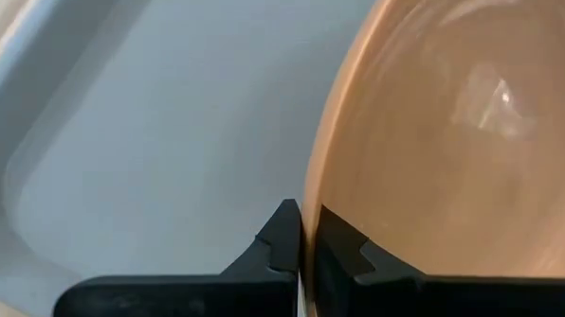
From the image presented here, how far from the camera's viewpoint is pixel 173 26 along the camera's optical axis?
0.18 m

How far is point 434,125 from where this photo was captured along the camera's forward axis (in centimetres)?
12.7

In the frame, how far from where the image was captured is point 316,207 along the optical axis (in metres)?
0.09

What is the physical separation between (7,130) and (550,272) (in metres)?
0.31

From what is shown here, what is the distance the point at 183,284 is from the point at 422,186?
0.12 meters

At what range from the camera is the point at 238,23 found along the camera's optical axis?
7.48 inches

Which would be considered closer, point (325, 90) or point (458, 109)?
point (458, 109)

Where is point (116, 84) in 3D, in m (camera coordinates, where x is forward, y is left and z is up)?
(0.182, 0.099, 0.044)

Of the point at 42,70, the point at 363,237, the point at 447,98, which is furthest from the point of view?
the point at 42,70

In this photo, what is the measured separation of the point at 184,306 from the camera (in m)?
0.04

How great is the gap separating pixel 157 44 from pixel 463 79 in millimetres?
165

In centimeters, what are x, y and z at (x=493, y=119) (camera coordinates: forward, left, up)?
(13.5, -9.4, 1.7)

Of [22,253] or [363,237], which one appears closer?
[363,237]

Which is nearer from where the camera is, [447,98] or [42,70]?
[447,98]

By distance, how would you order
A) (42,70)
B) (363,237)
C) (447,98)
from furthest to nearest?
(42,70) > (447,98) > (363,237)

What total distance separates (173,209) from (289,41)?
0.13m

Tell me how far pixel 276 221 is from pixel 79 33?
0.577ft

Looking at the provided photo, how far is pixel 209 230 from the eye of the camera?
19.6 centimetres

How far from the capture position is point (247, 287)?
3.5 cm

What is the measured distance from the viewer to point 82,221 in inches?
7.24

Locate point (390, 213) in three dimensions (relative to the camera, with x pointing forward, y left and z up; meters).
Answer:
(0.126, -0.044, -0.023)

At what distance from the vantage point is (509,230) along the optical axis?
0.15 meters

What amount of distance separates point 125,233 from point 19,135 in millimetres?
83
